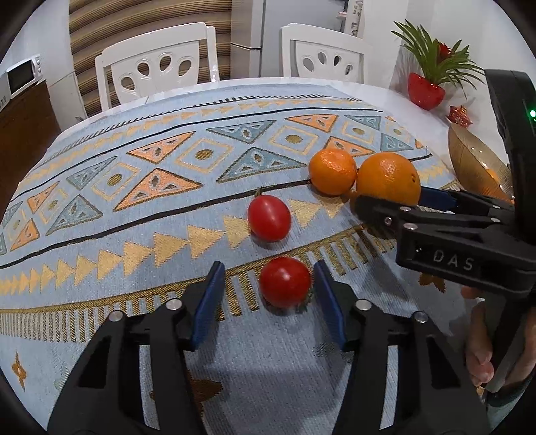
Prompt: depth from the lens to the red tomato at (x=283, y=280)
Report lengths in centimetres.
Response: 10.1 cm

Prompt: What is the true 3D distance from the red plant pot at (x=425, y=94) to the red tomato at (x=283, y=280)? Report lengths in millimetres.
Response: 780 mm

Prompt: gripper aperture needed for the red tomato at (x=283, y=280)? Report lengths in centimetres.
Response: 2.7 cm

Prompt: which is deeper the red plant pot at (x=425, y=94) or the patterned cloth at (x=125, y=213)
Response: The red plant pot

